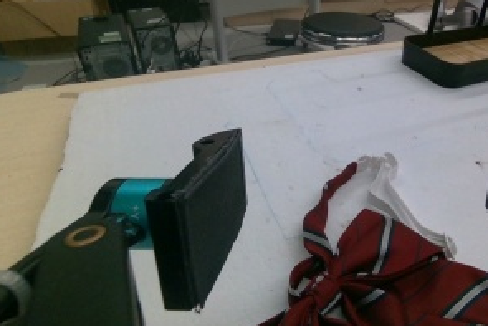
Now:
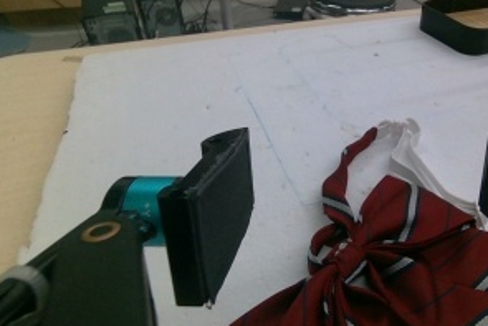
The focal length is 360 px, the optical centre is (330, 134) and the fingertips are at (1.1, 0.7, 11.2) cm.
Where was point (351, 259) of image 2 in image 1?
[327, 291]
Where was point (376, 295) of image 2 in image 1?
out of view
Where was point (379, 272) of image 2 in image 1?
[353, 303]
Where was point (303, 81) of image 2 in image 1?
[289, 116]
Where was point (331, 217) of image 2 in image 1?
[310, 251]
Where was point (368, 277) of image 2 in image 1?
[343, 308]
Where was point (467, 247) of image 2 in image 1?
[436, 278]
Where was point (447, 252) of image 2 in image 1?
[418, 283]
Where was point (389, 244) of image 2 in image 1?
[363, 276]
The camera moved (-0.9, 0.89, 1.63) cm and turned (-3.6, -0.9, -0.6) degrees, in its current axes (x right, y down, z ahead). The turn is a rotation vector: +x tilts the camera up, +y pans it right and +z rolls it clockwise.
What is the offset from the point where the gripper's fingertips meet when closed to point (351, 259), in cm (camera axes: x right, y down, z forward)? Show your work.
In image 1: (327, 291)
Lens distortion: small
Corrected for the turn = (327, 291) rotated by (3.6, 0.9, 0.6) degrees = (331, 265)
Disparity in x = 331 − 351 = -20 px
Pixels from centre = 331 − 330 = 1 px
Depth = (focal length × move right − pixels from centre × move ahead) / disparity = (360 × (-0.9) − 1 × 1.63) / (-20) = (-324 − 1.63) / (-20) = -325.63 / (-20) = 16.3 cm
Right of the camera = (x − centre x) × depth / focal length = (351 − 330) × 16.3 / 360 = 1.0 cm
Down from the camera = (y − centre y) × depth / focal length = (259 − 134) × 16.3 / 360 = 5.7 cm
From the fingertips = (right, down, depth) − fingertips = (1.0, 5.7, 16.3) − (1.1, 0.7, 11.2) = (-0.1, 5.0, 5.1) cm
If I closed now, would that point be between the fingertips? no
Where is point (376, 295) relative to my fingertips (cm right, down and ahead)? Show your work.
In image 1: out of view, so can't triangulate
Depth ≈ 15.2 cm
Right of the camera = (x − centre x) × depth / focal length = (376 − 330) × 15.2 / 360 = 1.9 cm
Down from the camera = (y − centre y) × depth / focal length = (295 − 134) × 15.2 / 360 = 6.8 cm
From the fingertips = (right, down, depth) − fingertips = (1.9, 6.8, 15.2) − (1.1, 0.7, 11.2) = (0.8, 6.1, 4.0) cm
If I closed now, would that point be between the fingertips? no
